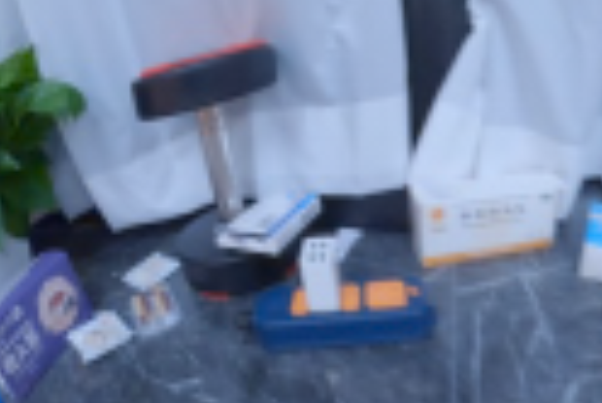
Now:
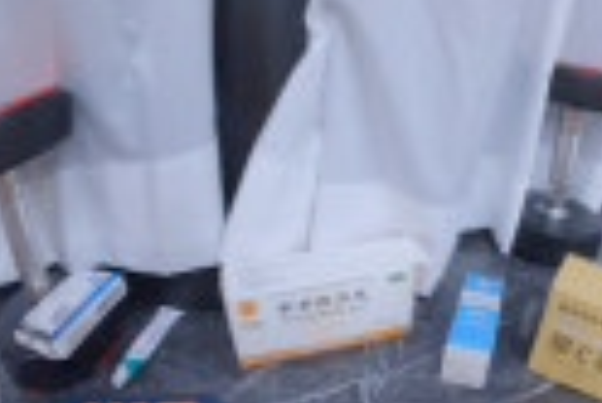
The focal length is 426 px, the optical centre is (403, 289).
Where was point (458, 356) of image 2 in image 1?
[595, 254]
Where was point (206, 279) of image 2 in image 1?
[393, 199]
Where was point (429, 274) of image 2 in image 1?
[565, 200]
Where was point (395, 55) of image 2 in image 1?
[538, 34]
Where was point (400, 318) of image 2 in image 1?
[545, 231]
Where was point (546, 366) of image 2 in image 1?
out of view
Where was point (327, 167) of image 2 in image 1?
[489, 115]
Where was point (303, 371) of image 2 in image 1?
[474, 269]
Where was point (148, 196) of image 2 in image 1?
[346, 132]
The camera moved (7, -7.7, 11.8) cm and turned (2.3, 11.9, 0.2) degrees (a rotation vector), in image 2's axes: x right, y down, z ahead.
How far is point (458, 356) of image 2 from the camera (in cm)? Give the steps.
Same point in image 1: (595, 254)
Lens distortion: too large to triangulate
Estimated depth: about 35.4 cm
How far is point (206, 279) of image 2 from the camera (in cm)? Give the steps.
Same point in image 1: (393, 199)
Lens distortion: too large to triangulate
Estimated depth: about 39.6 cm
